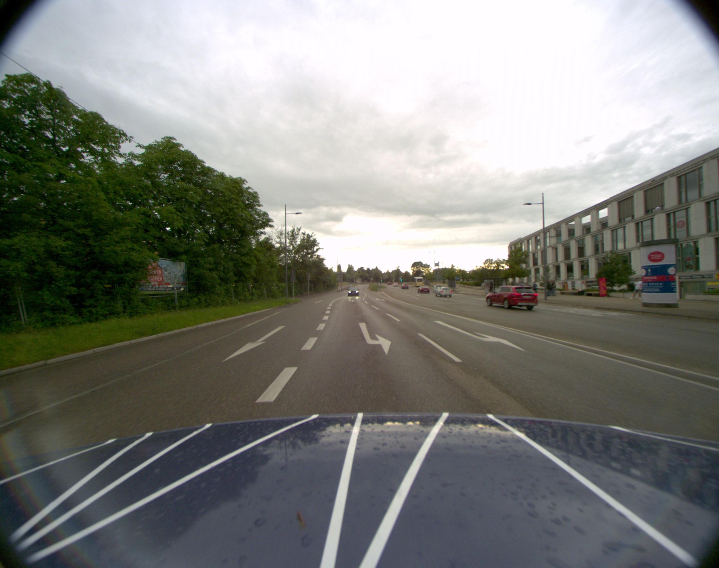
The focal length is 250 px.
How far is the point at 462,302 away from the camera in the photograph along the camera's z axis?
2422 cm

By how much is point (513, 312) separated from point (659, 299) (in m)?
8.36

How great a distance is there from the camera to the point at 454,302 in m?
23.8

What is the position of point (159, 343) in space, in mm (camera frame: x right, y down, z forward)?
(-6864, 1927, 8599)

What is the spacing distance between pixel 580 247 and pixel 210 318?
70.9 m

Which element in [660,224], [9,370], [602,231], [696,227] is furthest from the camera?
[602,231]

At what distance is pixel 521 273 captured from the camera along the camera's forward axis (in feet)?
100

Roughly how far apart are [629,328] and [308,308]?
58.3ft

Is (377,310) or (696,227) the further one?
(696,227)

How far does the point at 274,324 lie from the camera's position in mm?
12037

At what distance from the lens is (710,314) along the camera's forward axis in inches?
485

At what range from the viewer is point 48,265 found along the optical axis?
9.42 m

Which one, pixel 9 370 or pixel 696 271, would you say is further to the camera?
pixel 696 271

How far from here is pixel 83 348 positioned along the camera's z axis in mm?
6816

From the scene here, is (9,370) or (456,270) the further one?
(456,270)

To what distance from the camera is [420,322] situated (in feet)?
35.9

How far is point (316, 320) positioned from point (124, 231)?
1086 centimetres

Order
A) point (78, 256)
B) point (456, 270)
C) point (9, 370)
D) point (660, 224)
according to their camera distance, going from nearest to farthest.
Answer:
1. point (9, 370)
2. point (78, 256)
3. point (660, 224)
4. point (456, 270)

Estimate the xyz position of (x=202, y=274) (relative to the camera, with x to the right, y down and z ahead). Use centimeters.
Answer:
(-1139, -84, 1811)

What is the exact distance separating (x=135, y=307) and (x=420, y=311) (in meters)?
15.8

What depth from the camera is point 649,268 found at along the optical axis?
15.6 metres

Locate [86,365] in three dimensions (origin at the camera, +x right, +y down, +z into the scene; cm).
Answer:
(-678, 195, 623)

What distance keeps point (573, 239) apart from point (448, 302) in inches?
1665
